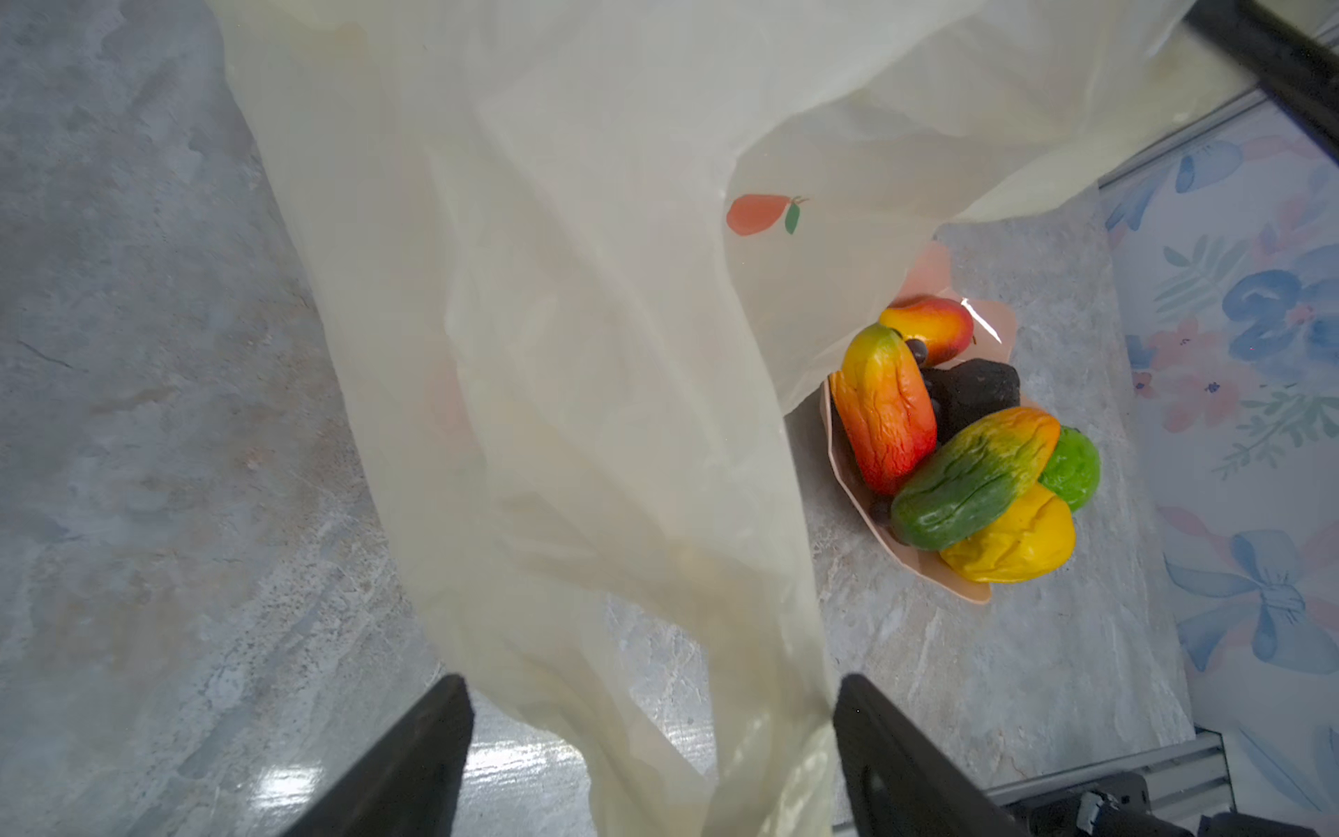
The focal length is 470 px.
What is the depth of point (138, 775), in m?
0.188
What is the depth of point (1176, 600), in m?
0.606
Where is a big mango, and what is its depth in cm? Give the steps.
Location: (983, 469)
Opposite edges: (906, 543), (1043, 411)
Apparent size = sqrt((1043 - 906)^2 + (543 - 411)^2) = 190 px
Real size ≈ 12.0 cm
Distance = focal length * real size / apparent size = 470 * 12.0 / 190 = 29.7 cm
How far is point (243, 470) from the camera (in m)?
0.220
